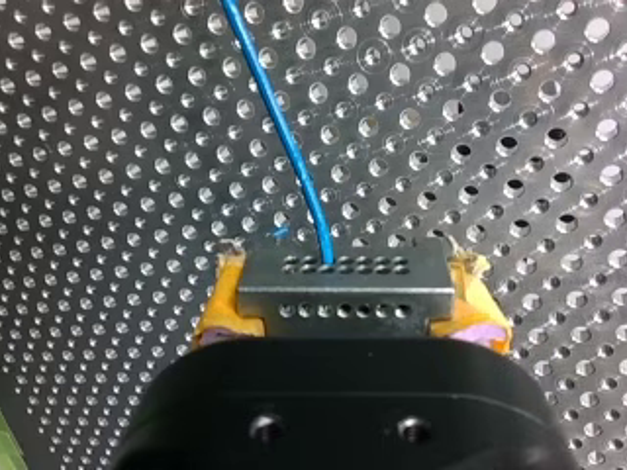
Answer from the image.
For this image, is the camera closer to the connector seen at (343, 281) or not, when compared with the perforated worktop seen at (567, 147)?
Yes.

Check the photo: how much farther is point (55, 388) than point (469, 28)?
20.9 centimeters.

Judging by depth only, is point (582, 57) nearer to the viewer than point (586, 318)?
Yes.

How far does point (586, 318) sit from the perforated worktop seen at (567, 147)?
8.5 centimeters.

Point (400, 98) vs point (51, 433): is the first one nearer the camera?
Yes.

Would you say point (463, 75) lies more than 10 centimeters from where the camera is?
Yes.

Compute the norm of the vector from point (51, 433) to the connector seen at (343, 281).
44.4 centimeters.

